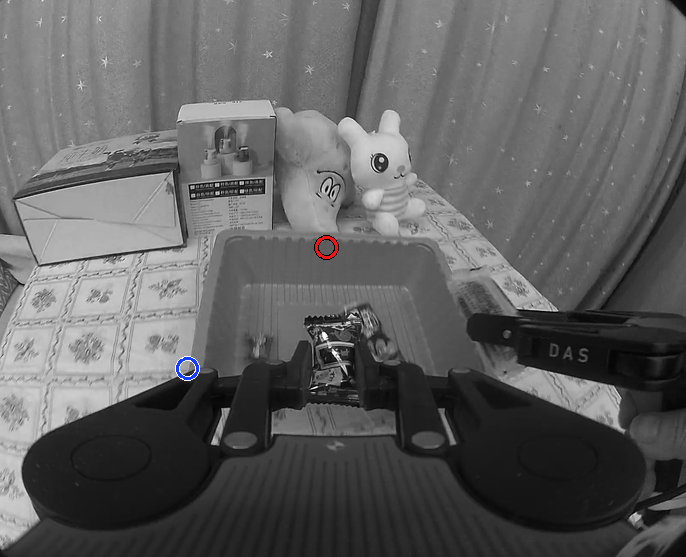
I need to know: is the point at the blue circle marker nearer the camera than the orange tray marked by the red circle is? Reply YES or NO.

YES

